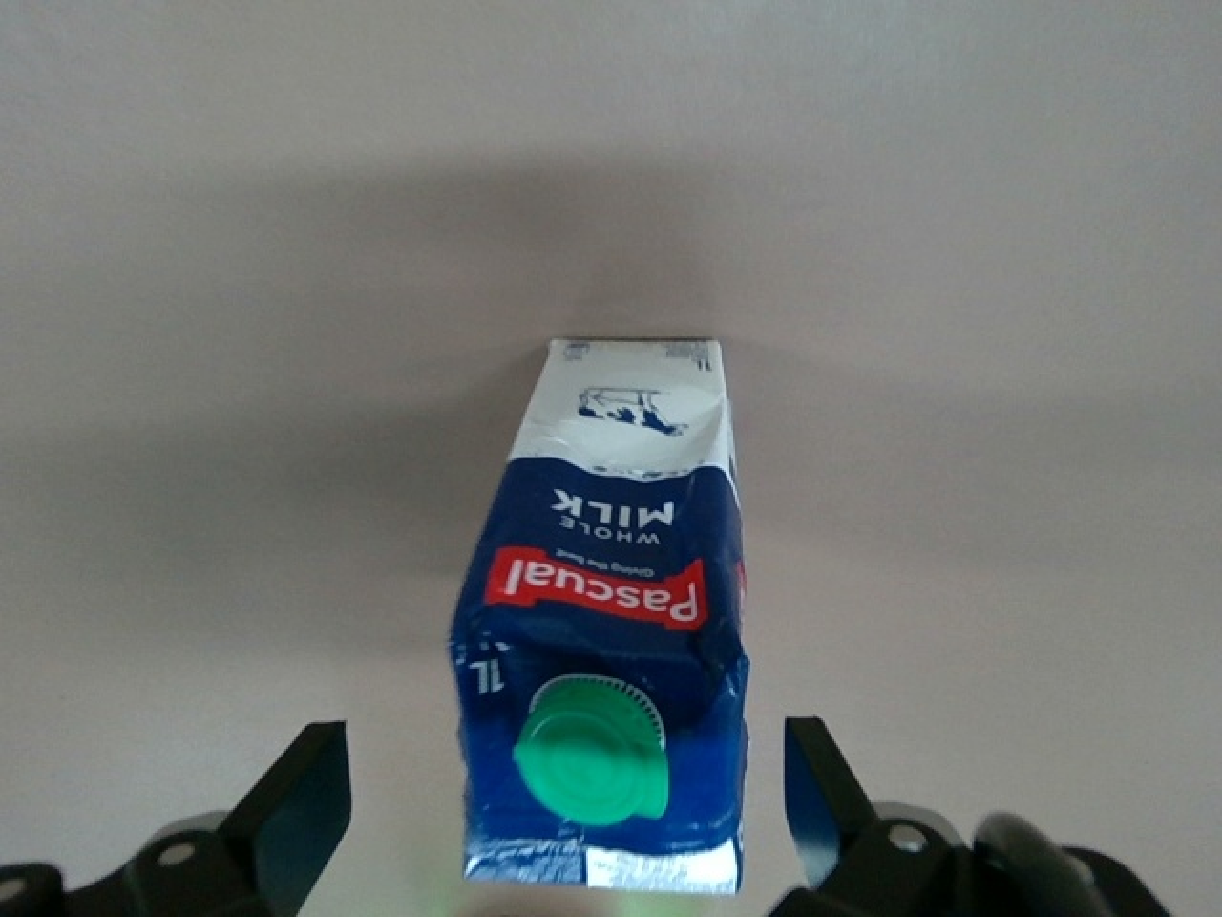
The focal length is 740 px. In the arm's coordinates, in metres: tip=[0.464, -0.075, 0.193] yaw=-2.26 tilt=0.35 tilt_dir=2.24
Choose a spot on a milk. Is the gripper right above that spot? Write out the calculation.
Milk: pixel (611, 631)
Spot straight below the gripper: (567, 730)
Offset right in the picture ~ 0.009 m
Offset up in the picture ~ 0.015 m
Picture right, in the arm's axes = (cos(yaw), sin(yaw)) = (cos(-2.26), sin(-2.26)) = (-0.636, -0.772)
Picture up, in the arm's axes = (-sin(yaw), cos(yaw)) = (0.772, -0.636)
Move = offset right * picture right + offset up * picture up = 0.009 * (-0.636, -0.772) + 0.015 * (0.772, -0.636) = (0.006, -0.016) m
New position = tip + move = (0.464, -0.075) + (0.006, -0.016) = (0.470, -0.091) m
Length of the move = sqrt(0.006**2 + (-0.016)**2) = 0.017 m
Lined up (within 0.02 m)? 0.017 < 0.02, so yes
